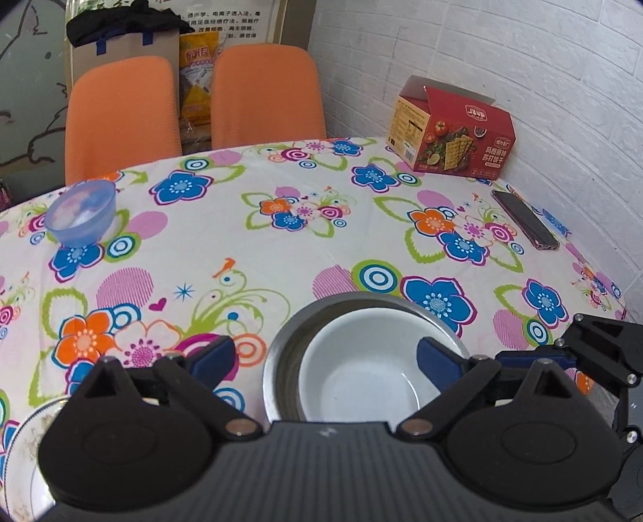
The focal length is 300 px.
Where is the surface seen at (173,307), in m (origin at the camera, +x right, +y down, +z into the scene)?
(-0.141, 0.036, 0.238)

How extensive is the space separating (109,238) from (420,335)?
343 mm

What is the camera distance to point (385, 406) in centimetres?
21.1

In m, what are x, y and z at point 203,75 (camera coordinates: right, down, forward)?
(-0.507, -0.761, 0.927)

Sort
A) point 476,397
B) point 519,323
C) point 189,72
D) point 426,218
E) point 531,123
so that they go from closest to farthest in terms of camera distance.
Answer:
point 476,397 < point 519,323 < point 426,218 < point 531,123 < point 189,72

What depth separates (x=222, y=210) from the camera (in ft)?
1.127

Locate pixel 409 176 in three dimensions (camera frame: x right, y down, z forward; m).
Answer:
(0.134, -0.158, 0.492)

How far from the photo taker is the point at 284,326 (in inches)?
7.76

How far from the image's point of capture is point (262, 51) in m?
0.739

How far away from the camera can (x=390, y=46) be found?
0.737m

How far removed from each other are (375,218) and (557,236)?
0.388m

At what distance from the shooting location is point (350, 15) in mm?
826

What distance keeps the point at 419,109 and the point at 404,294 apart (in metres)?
0.349

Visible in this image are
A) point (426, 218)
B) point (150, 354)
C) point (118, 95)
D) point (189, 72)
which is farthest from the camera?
point (189, 72)

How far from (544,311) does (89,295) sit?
52.2 centimetres

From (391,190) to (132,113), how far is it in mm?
727

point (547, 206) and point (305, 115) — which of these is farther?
point (305, 115)

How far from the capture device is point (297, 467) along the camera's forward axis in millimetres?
47

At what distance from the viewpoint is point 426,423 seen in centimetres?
6.0

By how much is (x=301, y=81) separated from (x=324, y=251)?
79.6cm

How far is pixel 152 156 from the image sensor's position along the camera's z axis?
0.687m

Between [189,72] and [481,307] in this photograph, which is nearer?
[481,307]

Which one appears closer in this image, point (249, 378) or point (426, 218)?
point (249, 378)
